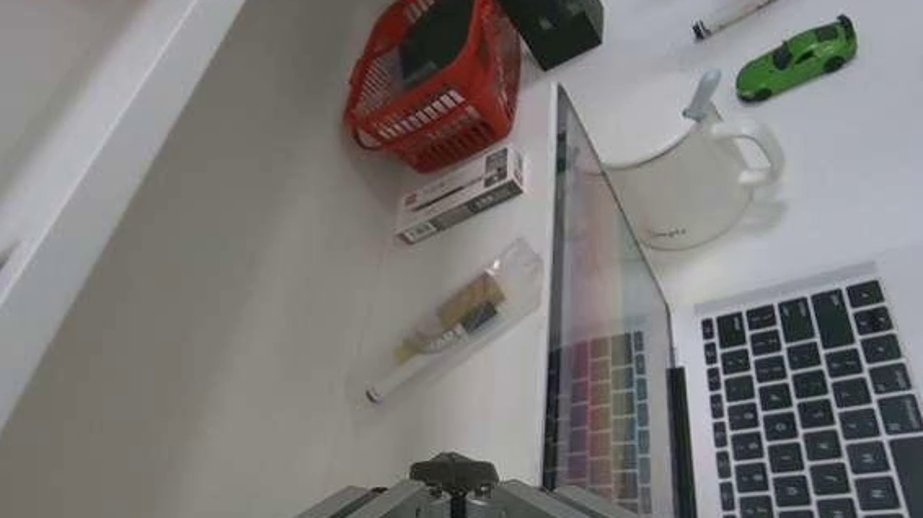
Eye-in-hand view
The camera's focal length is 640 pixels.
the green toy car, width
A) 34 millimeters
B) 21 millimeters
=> A
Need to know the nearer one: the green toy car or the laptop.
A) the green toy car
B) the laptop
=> B
